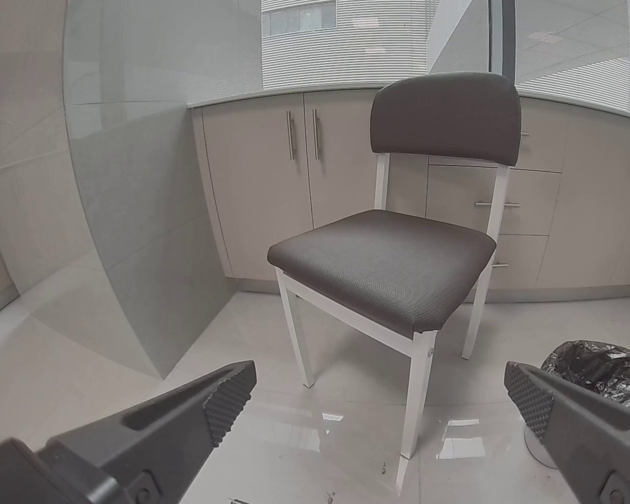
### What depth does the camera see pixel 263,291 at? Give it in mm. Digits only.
1203

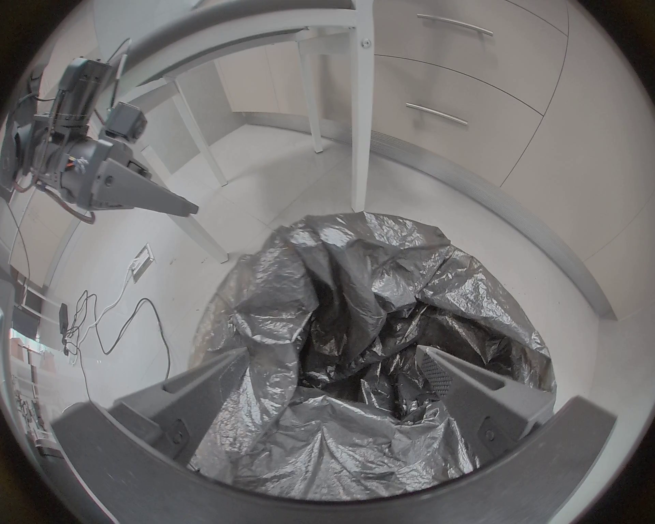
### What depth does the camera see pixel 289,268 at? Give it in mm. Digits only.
90

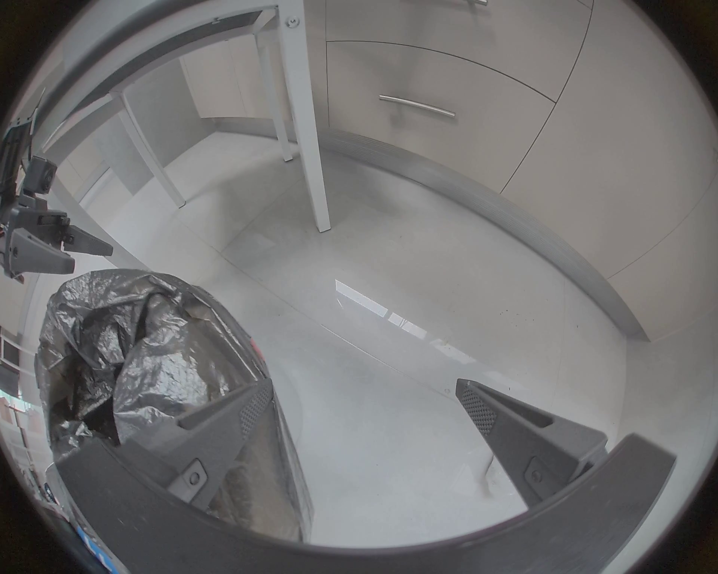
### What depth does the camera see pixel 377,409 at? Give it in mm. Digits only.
271

